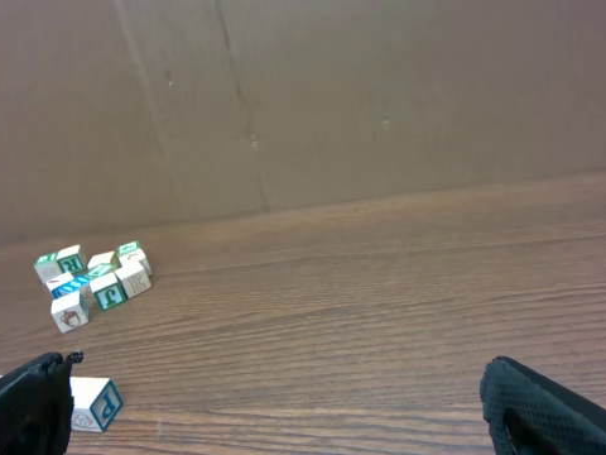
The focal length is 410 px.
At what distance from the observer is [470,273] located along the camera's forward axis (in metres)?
0.416

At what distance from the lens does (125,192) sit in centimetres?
68.4

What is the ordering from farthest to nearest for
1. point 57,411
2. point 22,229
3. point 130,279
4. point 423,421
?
1. point 22,229
2. point 130,279
3. point 423,421
4. point 57,411

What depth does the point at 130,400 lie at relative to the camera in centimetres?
34.4

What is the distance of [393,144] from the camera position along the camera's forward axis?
582 mm

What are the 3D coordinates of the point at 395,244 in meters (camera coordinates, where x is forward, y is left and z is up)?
(0.493, -0.110, -0.020)

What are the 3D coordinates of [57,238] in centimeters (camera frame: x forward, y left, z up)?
(73.4, 45.3, -2.0)

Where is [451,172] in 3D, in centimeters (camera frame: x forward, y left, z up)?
(58.9, -21.0, 7.8)

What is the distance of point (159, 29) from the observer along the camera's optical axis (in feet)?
1.806

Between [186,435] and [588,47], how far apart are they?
60.0cm

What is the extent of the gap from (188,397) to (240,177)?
1.227 ft

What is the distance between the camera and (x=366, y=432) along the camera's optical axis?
0.281 m

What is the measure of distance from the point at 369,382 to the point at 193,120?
454 millimetres

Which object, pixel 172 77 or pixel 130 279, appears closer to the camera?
pixel 130 279

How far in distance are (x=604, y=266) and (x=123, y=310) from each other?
50.2 centimetres

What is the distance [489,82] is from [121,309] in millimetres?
534

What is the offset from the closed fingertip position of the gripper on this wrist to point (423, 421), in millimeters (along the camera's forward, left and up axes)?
(185, -85, -97)

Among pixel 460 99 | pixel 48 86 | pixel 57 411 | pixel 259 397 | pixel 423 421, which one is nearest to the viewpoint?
pixel 57 411

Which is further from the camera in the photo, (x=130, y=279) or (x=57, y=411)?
(x=130, y=279)

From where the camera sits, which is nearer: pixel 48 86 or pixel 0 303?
pixel 0 303

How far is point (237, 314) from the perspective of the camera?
1.396ft

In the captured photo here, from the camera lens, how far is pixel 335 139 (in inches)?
23.21

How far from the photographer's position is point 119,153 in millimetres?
650

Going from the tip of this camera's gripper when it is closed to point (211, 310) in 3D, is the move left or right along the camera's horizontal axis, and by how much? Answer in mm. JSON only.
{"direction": "left", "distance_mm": 95}

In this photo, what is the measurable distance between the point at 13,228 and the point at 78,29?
0.423 meters

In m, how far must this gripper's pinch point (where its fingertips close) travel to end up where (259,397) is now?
0.251

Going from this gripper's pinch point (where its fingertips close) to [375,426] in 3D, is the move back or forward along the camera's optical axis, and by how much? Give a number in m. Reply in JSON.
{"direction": "forward", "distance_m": 0.188}
